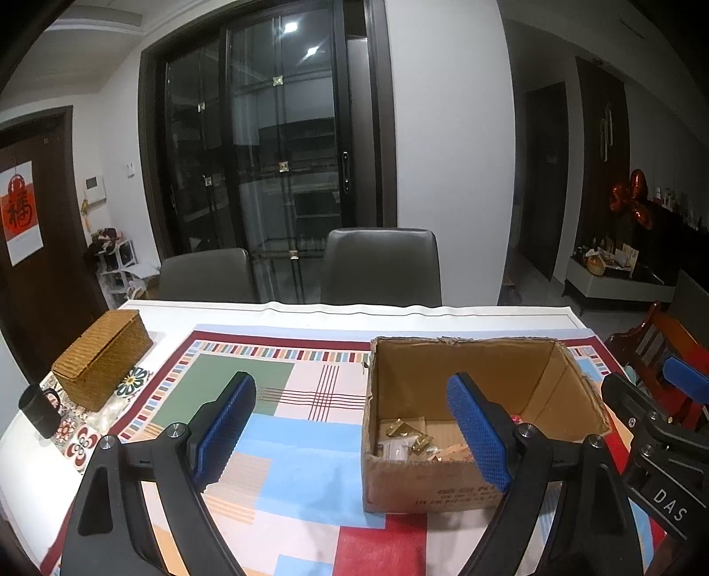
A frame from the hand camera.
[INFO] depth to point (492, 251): 1253 mm
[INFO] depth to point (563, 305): 1852 mm
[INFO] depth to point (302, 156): 1251 mm
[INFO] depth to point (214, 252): 764 mm
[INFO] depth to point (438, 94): 916 mm
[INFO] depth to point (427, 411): 334 mm
